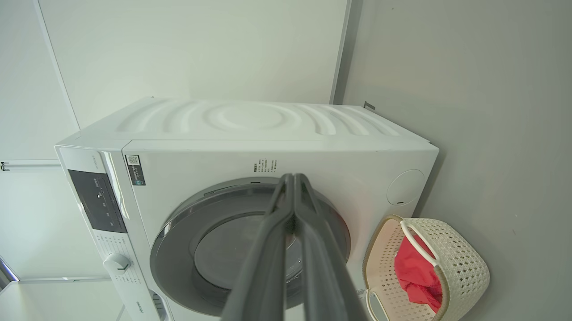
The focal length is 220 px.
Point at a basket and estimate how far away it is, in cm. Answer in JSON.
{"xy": [461, 270], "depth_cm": 35.2}
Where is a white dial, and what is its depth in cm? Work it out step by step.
Pixel: (116, 263)
Edge pixels: (107, 257), (125, 271)
Apparent size = √((125 - 107)² + (271 - 257)²) = 23 px
True size ≈ 4.5 cm
Distance from the camera = focal length × true size / apparent size = 220 × 4.5 / 23 = 43.0 cm
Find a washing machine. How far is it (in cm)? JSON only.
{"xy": [191, 182], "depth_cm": 38.5}
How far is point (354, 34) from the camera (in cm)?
84.5
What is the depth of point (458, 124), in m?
0.457
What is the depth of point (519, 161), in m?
0.355
